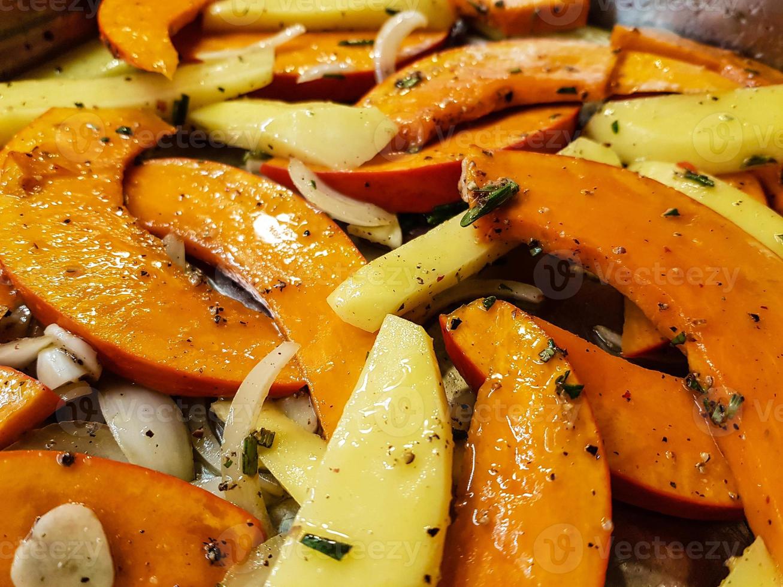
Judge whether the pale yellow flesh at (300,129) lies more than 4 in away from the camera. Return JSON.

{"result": true}

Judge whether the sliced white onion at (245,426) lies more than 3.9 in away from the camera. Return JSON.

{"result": true}

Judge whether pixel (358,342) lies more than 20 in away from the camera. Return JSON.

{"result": false}

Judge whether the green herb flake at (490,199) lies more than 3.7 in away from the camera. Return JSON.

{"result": true}

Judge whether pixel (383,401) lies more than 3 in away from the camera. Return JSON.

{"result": true}

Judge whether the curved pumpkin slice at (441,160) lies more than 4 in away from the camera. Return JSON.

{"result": true}

